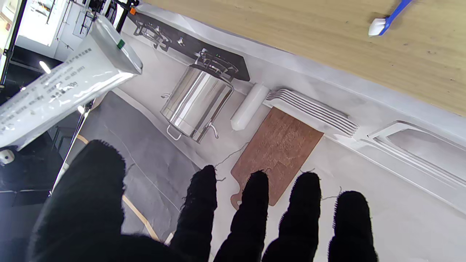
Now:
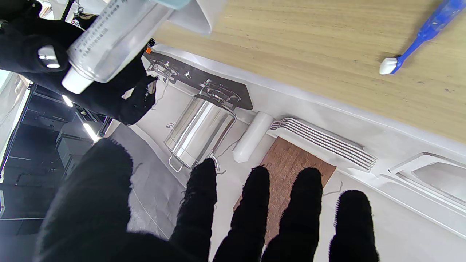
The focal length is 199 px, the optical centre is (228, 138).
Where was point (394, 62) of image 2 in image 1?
[382, 23]
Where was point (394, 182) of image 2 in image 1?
[371, 145]
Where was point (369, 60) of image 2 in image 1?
[359, 21]
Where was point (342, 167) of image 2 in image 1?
[329, 133]
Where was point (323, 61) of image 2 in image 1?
[315, 22]
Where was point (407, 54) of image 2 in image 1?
[395, 15]
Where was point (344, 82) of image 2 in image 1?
[334, 45]
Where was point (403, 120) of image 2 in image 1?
[387, 84]
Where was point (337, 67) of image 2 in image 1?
[328, 29]
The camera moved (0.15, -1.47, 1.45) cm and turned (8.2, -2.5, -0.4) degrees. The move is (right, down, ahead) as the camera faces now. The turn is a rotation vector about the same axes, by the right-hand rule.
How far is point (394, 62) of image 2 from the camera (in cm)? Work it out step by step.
In image 1: (382, 23)
Lens distortion: small
Without the rotation = (382, 23) rotated by (-8.2, 2.5, 0.4) degrees = (386, 56)
Shift in x = 386 − 394 = -8 px, too small to triangulate
Depth ≈ 24.4 cm
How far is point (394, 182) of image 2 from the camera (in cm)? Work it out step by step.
In image 1: (371, 145)
Lens distortion: small
Without the rotation = (371, 145) rotated by (-8.2, 2.5, 0.4) degrees = (387, 176)
Shift in x = 387 − 394 = -7 px, too small to triangulate
Depth ≈ 42.4 cm
